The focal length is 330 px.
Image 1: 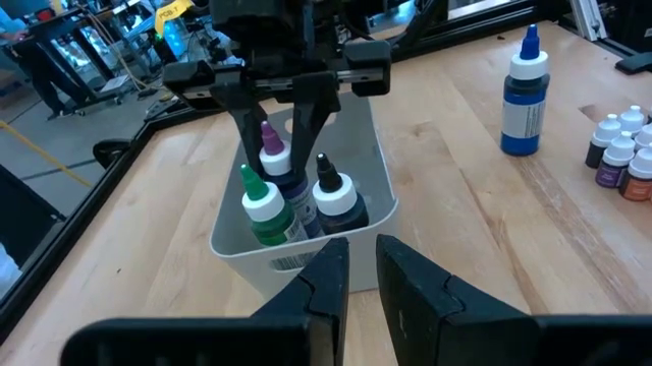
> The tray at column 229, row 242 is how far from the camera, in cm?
Approx. 25.4 cm.
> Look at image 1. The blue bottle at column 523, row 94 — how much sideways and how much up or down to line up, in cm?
Right by 15.6 cm, then up by 3.4 cm.
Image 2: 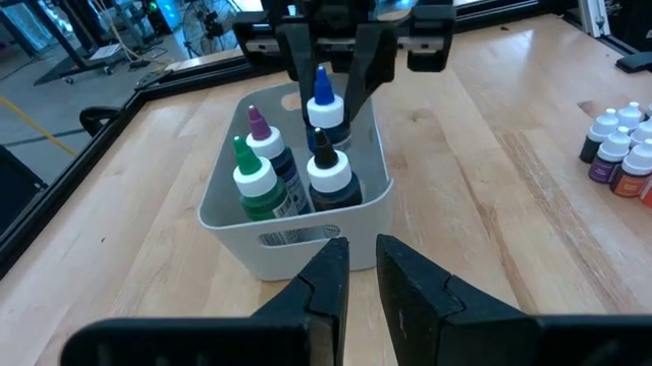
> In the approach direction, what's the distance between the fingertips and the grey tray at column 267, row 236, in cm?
Approx. 10.5 cm.
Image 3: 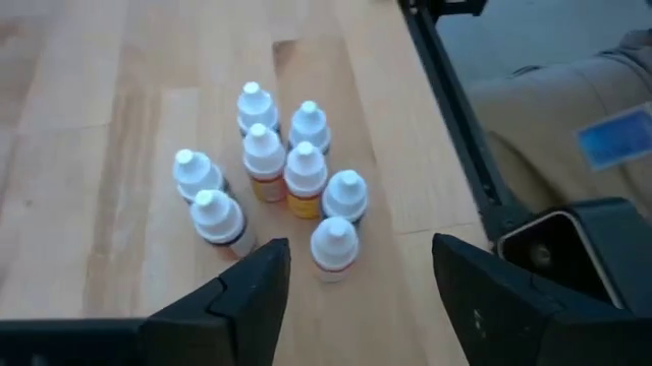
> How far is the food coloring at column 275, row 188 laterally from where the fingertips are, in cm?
Left by 3.4 cm.
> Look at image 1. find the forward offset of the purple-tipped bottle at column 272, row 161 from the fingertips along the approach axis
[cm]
Approx. 14.1 cm.
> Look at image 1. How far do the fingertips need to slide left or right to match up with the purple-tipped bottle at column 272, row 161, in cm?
Left by 5.2 cm.
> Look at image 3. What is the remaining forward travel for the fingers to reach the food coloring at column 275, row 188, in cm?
Approx. 4.1 cm.
